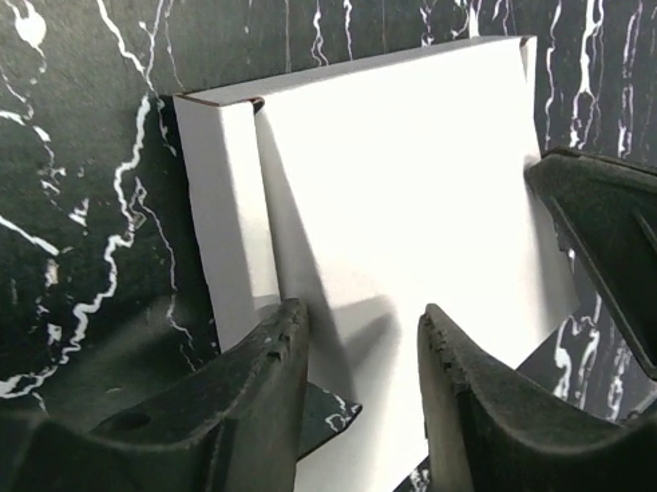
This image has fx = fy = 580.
Question: How far from the tips of my gripper is the paper box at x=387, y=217, in centimeters? Number only.
Answer: 2.5

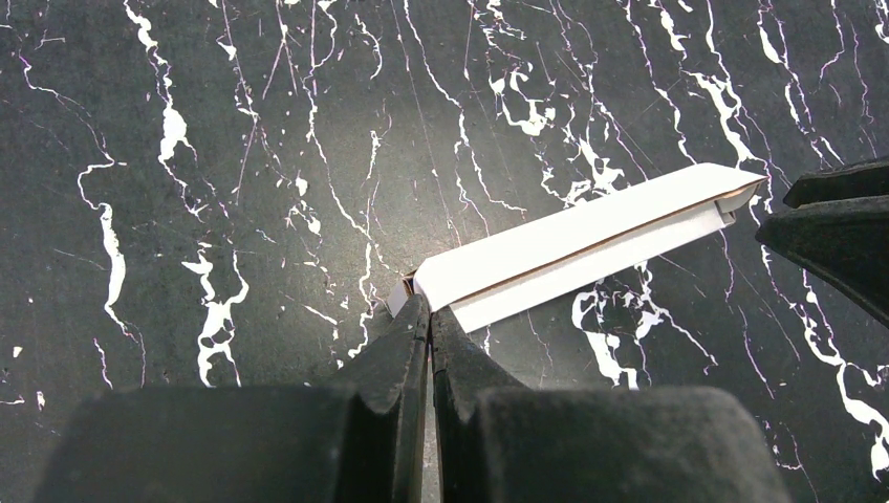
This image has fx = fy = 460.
Question: How far from the tips of my gripper is the paper box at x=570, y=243, in centimeters? Number only.
Answer: 5.2

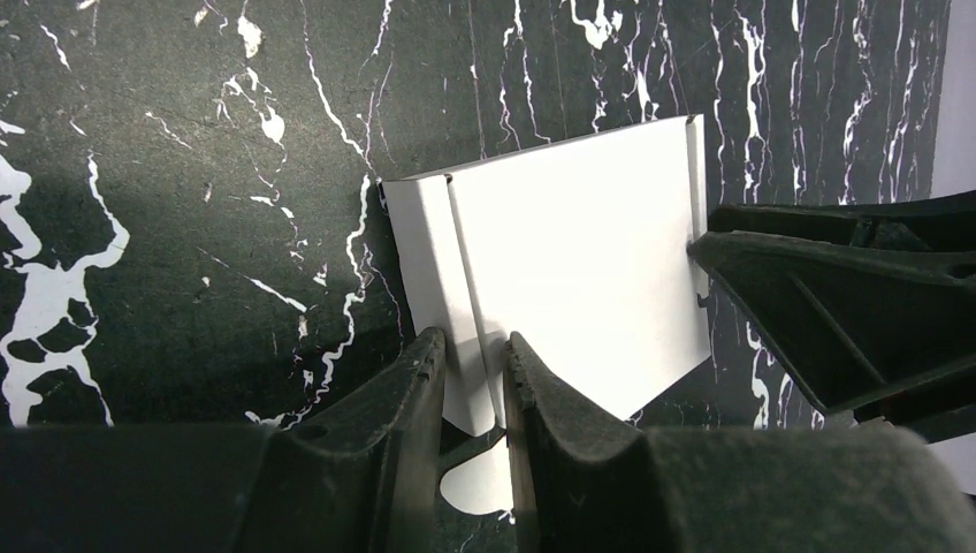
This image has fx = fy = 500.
Question: How far from the tips of my gripper is the paper box at x=576, y=242, in centimeters? Number only.
Answer: 4.8

